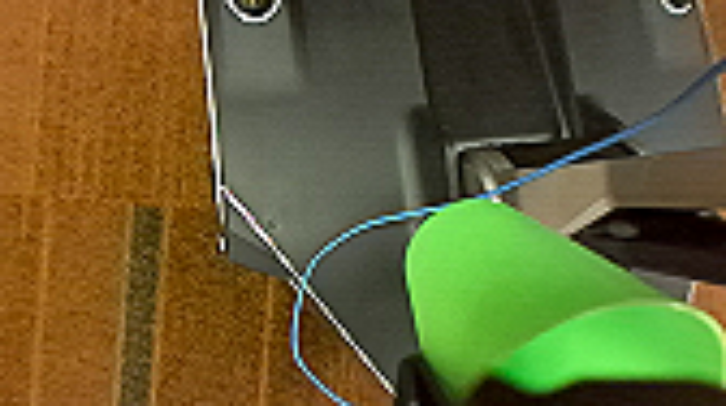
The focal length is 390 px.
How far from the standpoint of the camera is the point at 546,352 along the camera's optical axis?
143mm

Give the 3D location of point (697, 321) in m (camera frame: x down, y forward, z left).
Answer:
(0.034, 0.112, -0.096)

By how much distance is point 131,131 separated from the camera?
0.624 m

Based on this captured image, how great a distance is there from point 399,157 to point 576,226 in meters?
0.181

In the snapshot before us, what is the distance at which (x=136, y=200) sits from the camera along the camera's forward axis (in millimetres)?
627

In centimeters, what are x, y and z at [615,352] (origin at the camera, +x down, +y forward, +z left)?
(5.1, 13.5, -8.7)

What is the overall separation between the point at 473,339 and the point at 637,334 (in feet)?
0.204

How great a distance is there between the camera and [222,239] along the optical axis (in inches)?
17.14

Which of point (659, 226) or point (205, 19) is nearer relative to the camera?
point (659, 226)

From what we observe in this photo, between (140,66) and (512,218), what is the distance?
66.4cm

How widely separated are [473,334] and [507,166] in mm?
249

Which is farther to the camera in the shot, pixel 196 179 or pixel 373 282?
pixel 196 179

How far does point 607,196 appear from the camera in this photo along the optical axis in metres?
0.255

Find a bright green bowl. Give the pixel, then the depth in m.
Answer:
(507,287), 0.118 m

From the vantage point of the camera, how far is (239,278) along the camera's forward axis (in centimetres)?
66.1

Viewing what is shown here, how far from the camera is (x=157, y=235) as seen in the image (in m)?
0.634

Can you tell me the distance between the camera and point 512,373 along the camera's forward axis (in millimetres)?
108

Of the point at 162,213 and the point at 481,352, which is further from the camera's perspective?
the point at 162,213
